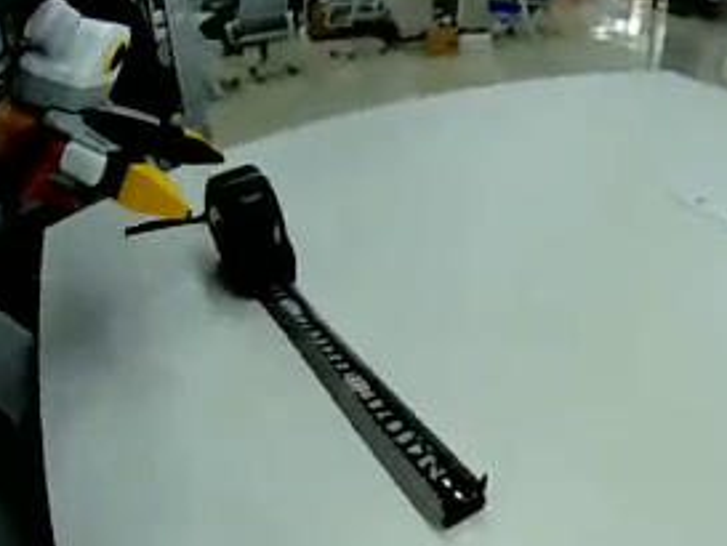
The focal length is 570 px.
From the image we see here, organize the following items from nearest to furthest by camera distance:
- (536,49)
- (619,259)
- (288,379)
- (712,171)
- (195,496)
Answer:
(195,496)
(288,379)
(619,259)
(712,171)
(536,49)

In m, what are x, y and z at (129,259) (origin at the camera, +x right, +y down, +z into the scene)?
(-0.224, -0.021, 0.510)

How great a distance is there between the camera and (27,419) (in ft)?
1.226

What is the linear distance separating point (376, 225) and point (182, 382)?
21.4 cm

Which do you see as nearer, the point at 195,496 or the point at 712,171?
the point at 195,496

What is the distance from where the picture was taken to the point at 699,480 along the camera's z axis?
23.6 centimetres

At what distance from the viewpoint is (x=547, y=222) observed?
46.1cm

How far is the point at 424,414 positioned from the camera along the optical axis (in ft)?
0.981

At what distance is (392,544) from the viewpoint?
0.773 ft

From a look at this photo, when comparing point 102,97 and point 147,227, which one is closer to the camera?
point 102,97

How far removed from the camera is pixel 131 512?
0.882 feet

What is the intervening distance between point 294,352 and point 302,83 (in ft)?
12.167

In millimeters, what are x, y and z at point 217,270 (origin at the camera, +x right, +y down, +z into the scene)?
(-121, -6, 460)

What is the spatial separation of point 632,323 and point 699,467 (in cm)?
12.1

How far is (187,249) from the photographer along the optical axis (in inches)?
19.80

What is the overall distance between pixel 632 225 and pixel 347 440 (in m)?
0.319

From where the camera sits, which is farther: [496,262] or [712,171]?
[712,171]

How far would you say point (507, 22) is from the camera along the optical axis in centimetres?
440.9

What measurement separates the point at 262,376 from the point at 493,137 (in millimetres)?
432

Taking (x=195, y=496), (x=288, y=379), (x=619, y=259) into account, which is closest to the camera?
(x=195, y=496)

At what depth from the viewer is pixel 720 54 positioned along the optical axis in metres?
4.046

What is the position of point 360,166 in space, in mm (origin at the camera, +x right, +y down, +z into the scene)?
(-5, -114, 598)

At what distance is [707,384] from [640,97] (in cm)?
66.1
